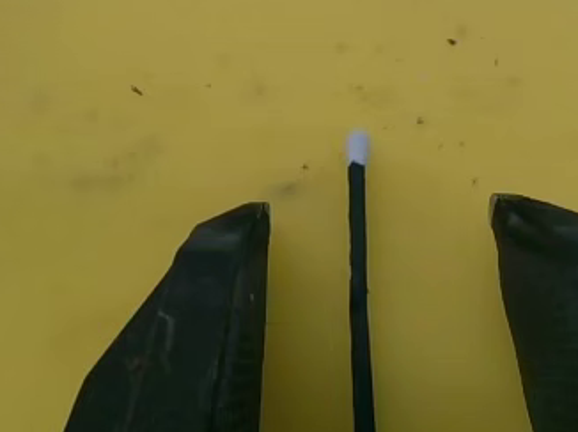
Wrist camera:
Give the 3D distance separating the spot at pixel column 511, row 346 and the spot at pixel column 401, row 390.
0.7 inches
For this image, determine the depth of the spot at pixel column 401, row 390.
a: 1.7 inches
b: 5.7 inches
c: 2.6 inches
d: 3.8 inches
d
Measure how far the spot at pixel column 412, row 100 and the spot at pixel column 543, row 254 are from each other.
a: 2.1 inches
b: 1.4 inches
a
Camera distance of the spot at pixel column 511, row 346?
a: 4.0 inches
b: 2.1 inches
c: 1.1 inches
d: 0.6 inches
a
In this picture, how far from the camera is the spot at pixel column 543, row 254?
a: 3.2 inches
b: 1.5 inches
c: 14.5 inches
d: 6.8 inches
a
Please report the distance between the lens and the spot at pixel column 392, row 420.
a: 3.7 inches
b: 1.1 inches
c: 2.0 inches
a
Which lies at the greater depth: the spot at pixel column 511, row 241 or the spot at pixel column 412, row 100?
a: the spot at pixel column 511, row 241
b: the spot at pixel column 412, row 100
b
